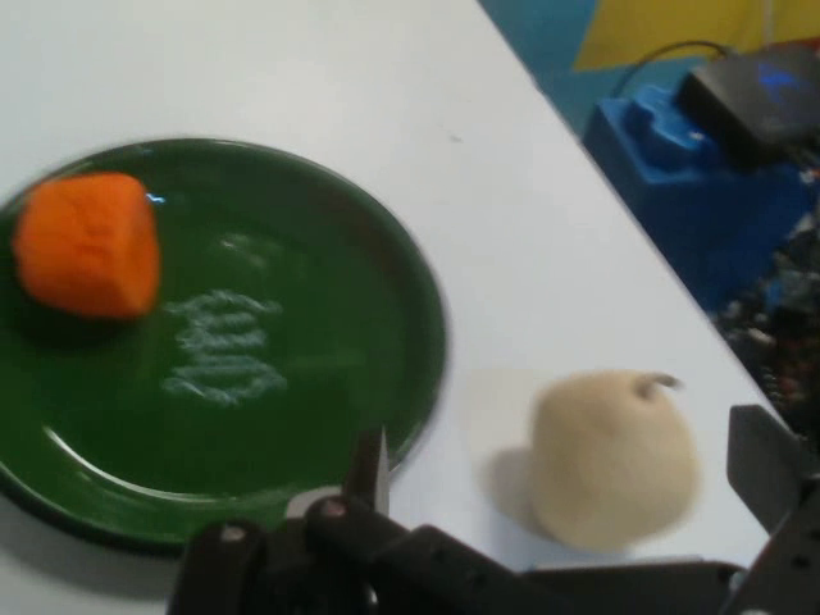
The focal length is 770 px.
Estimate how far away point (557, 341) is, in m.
0.429
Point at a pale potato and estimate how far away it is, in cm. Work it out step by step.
Pixel: (615, 459)
Opposite edges: (613, 370), (613, 551)
Size in the image = 551 - 370 = 181 px
Physical size: about 7.8 cm
Distance = focal length * physical size / size in the image = 770 * 7.8 / 181 = 33.2 cm
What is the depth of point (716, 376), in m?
0.438
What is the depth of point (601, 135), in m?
1.018
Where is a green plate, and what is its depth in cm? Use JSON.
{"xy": [320, 423], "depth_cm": 36.1}
